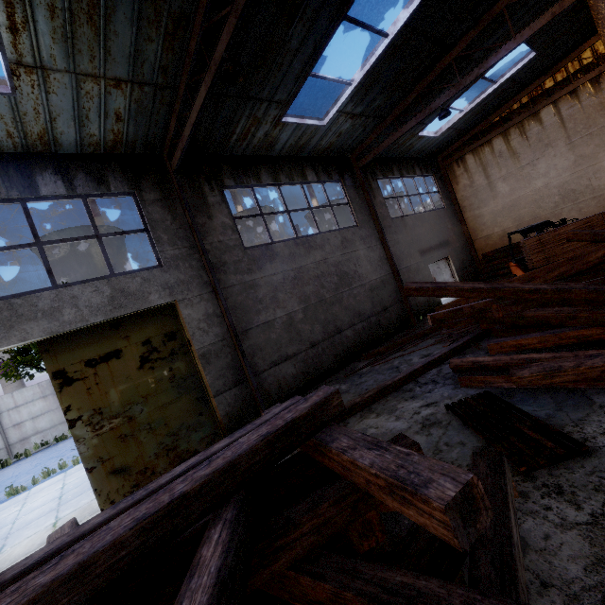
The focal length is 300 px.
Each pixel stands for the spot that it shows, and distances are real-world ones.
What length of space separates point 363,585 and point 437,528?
59 centimetres

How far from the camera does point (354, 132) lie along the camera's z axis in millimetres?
11562

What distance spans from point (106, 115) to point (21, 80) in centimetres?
147

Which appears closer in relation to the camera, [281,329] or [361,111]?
[281,329]

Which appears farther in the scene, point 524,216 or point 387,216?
point 524,216

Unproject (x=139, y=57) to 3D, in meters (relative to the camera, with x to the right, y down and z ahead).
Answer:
(-3.11, -4.68, 5.77)

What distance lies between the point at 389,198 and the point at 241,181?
787 centimetres

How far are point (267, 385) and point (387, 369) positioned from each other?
11.6 ft

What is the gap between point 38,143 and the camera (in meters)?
6.55

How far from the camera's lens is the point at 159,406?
7281 mm

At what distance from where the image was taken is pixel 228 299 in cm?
863

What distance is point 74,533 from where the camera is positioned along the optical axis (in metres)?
2.00

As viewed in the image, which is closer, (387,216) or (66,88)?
(66,88)

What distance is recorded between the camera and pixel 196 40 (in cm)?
572

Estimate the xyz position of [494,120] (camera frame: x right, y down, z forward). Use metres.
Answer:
(9.96, -9.42, 15.66)

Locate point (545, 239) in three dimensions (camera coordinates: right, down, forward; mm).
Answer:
(7733, -1997, 9609)

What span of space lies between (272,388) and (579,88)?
1802 cm

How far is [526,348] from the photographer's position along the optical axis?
5.73 meters

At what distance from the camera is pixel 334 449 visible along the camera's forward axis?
2166 millimetres

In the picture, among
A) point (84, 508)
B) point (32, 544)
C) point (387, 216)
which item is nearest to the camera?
point (32, 544)

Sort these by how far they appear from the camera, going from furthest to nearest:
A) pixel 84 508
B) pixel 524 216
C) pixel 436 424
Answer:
pixel 524 216
pixel 84 508
pixel 436 424

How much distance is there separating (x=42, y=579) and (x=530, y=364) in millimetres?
6158

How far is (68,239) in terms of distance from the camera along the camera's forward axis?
6.80 metres
